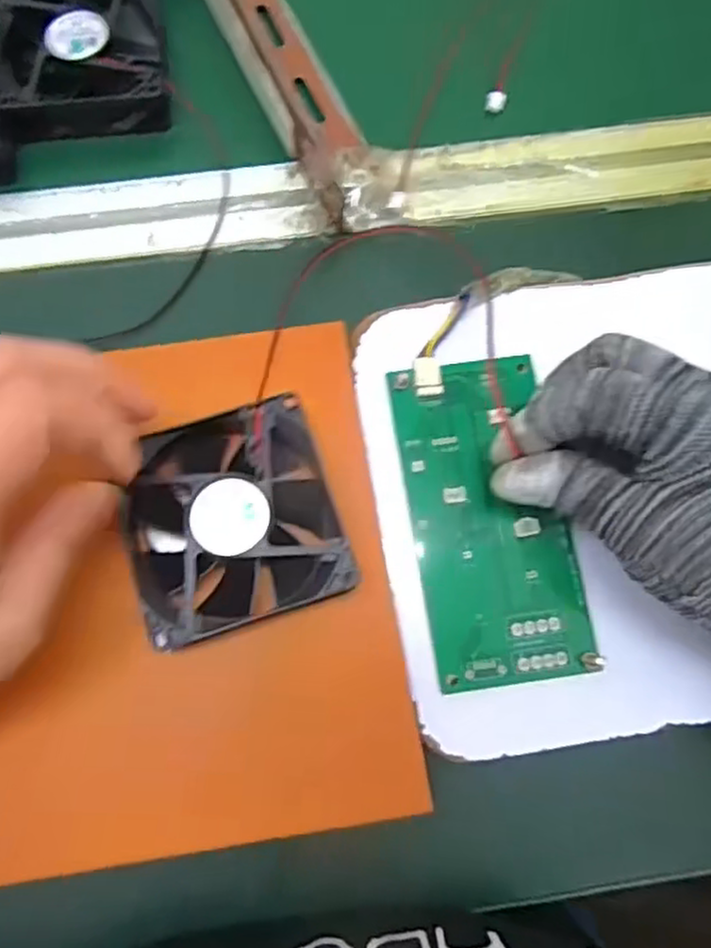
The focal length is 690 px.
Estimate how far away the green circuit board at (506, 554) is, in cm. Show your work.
Edges: (462, 363), (523, 683)
True span ≈ 13.6 cm
Span in the image = sqrt((523 - 462)^2 + (683 - 363)^2) = 326 px
Distance = focal length * true span / span in the image = 690 * 13.6 / 326 = 28.8 cm
